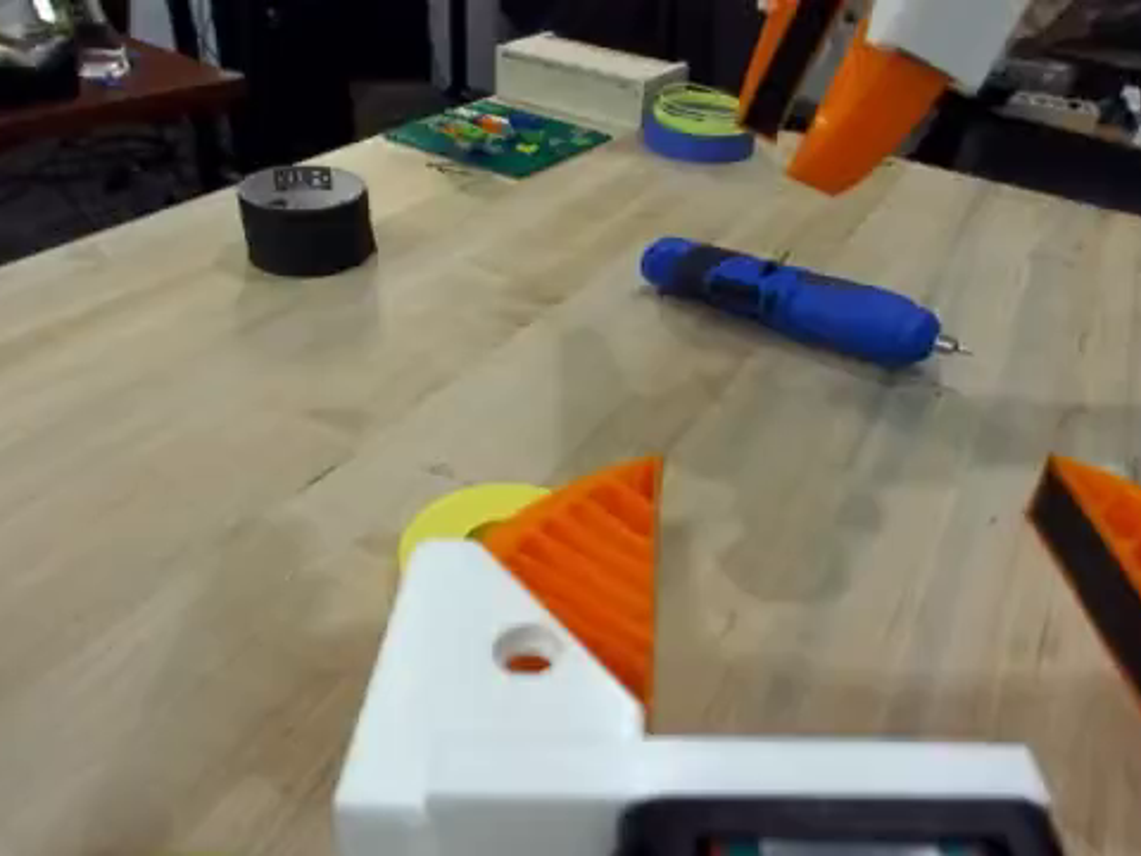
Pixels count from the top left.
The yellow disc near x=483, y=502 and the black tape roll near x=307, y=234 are 28.0 centimetres apart.
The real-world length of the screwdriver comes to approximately 23.3 centimetres.
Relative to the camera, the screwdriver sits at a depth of 54.7 centimetres.
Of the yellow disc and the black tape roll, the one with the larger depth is the black tape roll.
